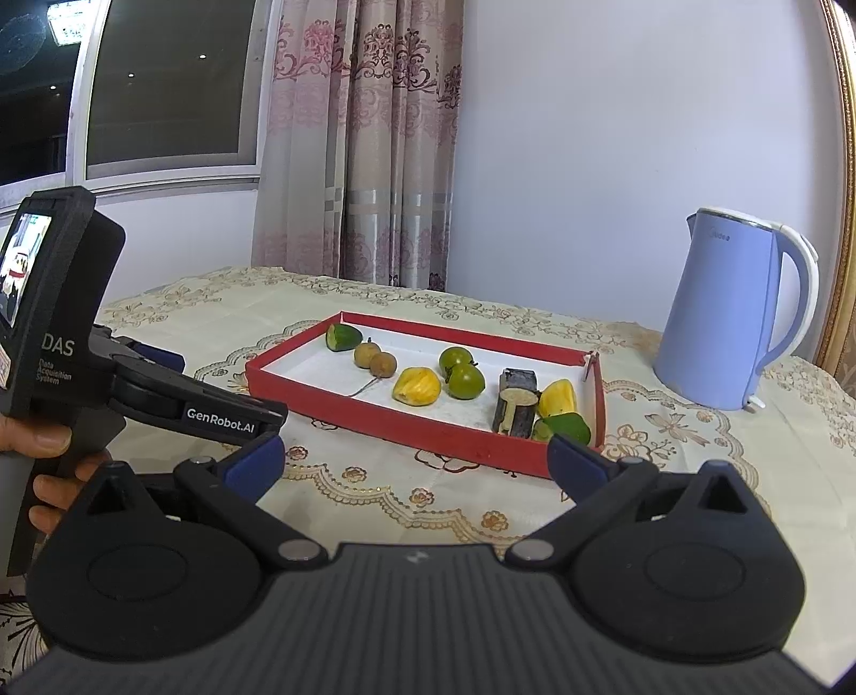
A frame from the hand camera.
**Question:** When the yellow fruit at x=417, y=387 is pulled away from the pale blue kettle at x=715, y=353, which side of the yellow fruit at x=417, y=387 goes first, right or left?
**Answer:** left

**Question:** From the camera's spot, on which side of the yellow fruit at x=417, y=387 should I tell someone to look for the pale blue kettle at x=715, y=353, left or right?
**Answer:** right

